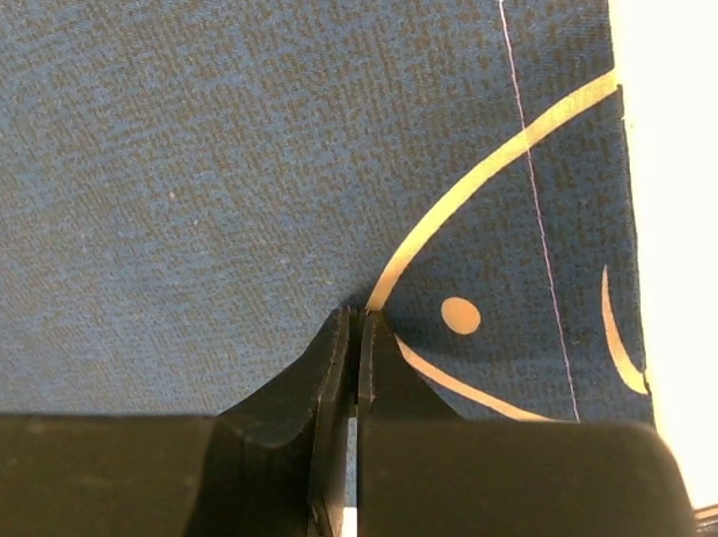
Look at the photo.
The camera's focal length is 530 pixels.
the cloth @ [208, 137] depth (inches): 5
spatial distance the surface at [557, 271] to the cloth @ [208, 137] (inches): 4
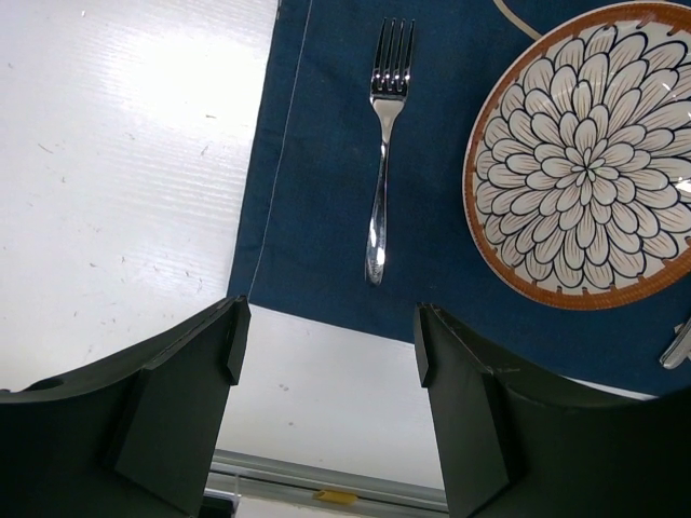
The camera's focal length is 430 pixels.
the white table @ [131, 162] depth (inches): 12
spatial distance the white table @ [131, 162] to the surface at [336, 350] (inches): 9
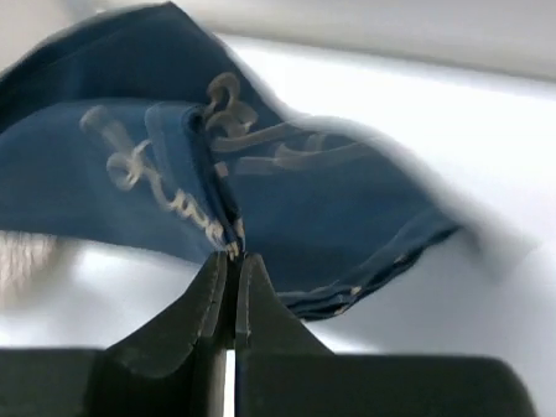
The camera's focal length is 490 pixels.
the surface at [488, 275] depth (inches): 14
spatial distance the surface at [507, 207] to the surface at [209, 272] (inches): 13
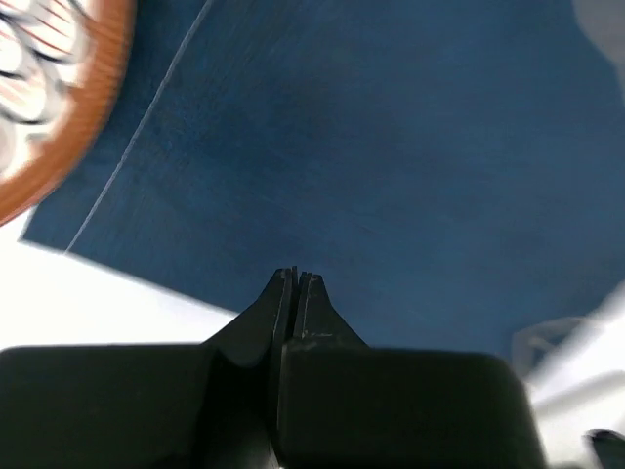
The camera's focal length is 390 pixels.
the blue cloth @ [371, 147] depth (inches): 7
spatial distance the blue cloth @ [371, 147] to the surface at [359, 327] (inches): 5
